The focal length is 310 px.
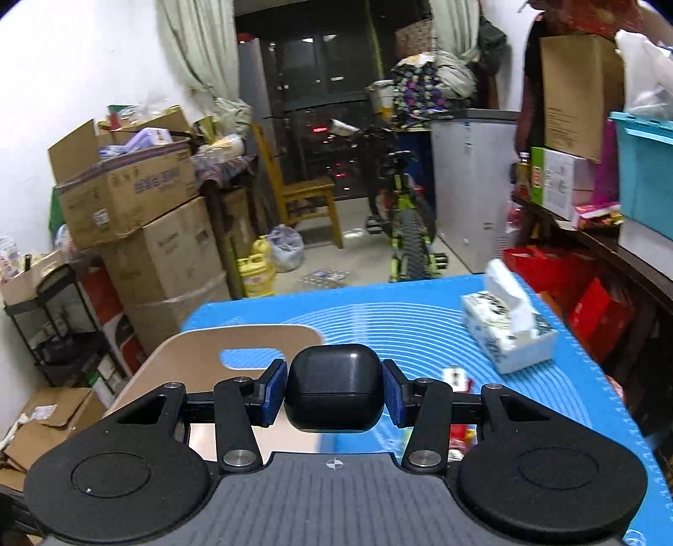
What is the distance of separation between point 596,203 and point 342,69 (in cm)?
282.6

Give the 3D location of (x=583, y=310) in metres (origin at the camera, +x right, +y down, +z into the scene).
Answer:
(0.753, 0.045, 0.732)

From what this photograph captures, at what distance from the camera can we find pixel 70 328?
0.917 m

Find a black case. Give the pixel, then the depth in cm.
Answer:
(334, 386), 11.9 cm

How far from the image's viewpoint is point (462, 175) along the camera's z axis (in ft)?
4.703

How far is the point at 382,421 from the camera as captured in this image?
0.341m

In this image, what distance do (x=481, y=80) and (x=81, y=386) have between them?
8.738ft

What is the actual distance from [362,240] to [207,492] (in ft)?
7.155

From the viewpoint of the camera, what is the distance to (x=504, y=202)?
130.4cm

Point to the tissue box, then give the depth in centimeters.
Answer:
[507, 331], 35.8 centimeters

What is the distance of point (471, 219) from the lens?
1.442 metres

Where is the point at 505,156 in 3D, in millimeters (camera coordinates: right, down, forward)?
(787, -644, 1193)

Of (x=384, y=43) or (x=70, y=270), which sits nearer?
(x=70, y=270)

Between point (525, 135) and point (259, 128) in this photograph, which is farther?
point (259, 128)

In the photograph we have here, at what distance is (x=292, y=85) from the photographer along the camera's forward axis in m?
2.647

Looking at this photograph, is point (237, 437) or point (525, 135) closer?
point (237, 437)

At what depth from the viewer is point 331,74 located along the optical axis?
259.3 cm

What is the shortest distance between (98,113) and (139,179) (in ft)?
3.460

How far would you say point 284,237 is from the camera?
1887 mm
